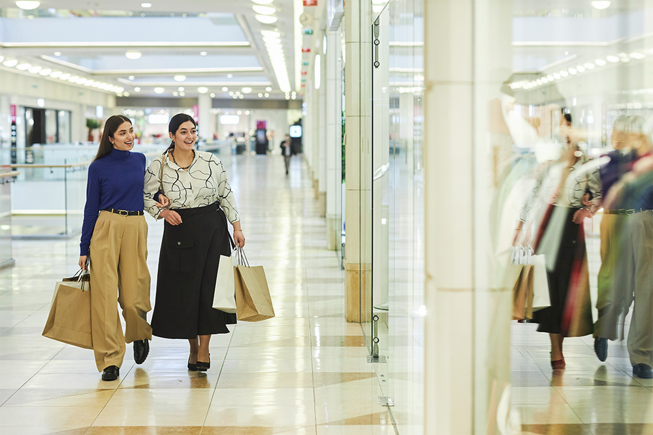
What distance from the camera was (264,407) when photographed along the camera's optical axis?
13.5 ft

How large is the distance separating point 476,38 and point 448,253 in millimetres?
726

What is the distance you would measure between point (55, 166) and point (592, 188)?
35.5 feet

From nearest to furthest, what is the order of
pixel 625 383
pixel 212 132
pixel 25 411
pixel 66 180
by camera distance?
pixel 625 383 < pixel 25 411 < pixel 66 180 < pixel 212 132

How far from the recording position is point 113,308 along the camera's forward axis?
14.9ft

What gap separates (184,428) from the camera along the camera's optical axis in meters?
3.80

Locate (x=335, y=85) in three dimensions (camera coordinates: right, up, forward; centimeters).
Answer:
(14, 190, 1054)

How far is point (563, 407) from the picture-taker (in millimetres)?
2207

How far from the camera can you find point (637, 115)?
1.98 metres

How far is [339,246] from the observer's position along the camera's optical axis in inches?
395

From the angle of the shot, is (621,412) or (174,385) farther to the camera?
(174,385)

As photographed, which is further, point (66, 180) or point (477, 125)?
point (66, 180)

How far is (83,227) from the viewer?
4.56m

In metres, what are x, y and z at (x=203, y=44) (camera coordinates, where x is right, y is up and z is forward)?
(-3.47, 4.88, 20.70)

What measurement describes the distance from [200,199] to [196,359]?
1072 mm

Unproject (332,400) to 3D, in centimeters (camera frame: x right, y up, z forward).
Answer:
(4, -106, 422)

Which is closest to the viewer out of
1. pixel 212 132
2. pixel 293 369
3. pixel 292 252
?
pixel 293 369

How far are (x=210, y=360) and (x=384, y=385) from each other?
138 cm

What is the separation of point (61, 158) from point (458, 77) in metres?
18.3

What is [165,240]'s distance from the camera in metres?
4.64

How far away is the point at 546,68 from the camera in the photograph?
7.27 feet

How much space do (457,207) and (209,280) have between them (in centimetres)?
249
